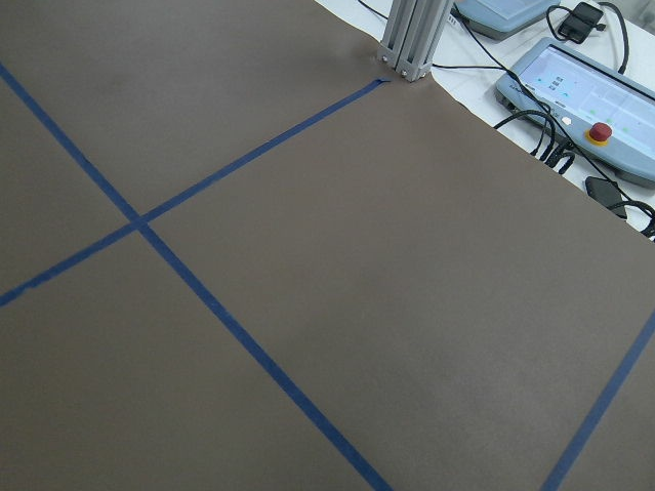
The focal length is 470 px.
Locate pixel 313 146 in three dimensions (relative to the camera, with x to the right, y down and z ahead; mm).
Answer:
(-16, -109, 519)

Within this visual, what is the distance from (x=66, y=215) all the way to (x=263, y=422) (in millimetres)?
256

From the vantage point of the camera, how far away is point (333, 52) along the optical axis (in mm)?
615

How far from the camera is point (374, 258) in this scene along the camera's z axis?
0.45 m

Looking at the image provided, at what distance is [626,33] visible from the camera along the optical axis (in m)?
0.93

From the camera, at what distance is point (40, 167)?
0.45m

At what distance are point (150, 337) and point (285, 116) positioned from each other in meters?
0.29

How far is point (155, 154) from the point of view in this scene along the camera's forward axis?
48.0 centimetres

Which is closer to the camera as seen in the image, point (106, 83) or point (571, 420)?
point (571, 420)

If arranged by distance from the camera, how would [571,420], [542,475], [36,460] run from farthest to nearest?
[571,420], [542,475], [36,460]

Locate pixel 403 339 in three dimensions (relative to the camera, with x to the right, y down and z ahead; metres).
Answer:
(0.065, 0.081, 0.408)

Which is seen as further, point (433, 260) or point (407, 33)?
point (407, 33)

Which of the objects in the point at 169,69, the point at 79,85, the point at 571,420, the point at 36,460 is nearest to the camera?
the point at 36,460

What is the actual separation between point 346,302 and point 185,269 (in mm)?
145

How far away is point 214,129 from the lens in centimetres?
51.0

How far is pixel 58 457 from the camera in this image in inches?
12.69

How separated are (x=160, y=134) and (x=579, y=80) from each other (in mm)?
692

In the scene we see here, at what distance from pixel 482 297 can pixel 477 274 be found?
0.03m

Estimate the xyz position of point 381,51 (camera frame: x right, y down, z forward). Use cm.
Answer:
(6.9, -24.8, 60.5)

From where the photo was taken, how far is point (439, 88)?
605 millimetres

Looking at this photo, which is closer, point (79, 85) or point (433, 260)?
point (433, 260)

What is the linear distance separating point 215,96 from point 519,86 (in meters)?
0.49

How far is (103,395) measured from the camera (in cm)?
34.8
